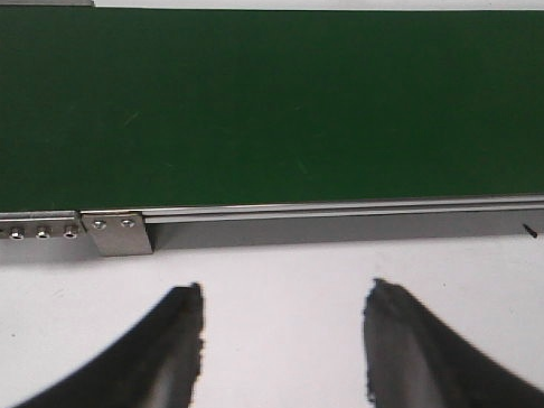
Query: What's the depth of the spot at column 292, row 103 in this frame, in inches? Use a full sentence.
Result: Along the camera's viewing axis, the spot at column 292, row 103 is 14.1 in out.
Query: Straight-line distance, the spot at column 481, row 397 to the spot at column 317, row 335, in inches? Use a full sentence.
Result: The spot at column 481, row 397 and the spot at column 317, row 335 sit about 11.8 in from each other.
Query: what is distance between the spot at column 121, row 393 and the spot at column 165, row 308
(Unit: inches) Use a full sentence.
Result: distance from the spot at column 121, row 393 to the spot at column 165, row 308 is roughly 1.2 in
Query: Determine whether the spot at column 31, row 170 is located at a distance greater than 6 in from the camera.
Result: yes
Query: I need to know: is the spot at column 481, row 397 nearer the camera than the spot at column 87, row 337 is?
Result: yes
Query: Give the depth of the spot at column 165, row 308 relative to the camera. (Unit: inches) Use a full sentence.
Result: The camera depth at the spot at column 165, row 308 is 4.3 in.
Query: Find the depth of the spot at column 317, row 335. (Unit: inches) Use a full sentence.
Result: Looking through the camera, the spot at column 317, row 335 is about 14.5 in away.
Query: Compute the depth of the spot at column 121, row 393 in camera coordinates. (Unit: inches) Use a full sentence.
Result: The spot at column 121, row 393 has a depth from the camera of 3.1 in.
